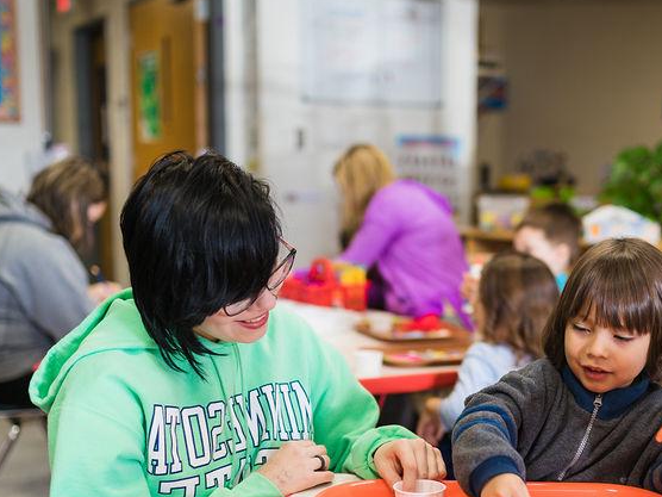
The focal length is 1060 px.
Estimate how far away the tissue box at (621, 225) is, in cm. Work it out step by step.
Endpoints: (581, 224), (660, 227)
True span ≈ 31.3 cm
Span in pixels = √((660 − 581)² + (227 − 224)²) = 79 px
Depth = focal length × true span ÷ span in pixels = 1060 × 31.3 ÷ 79 = 420.0 cm
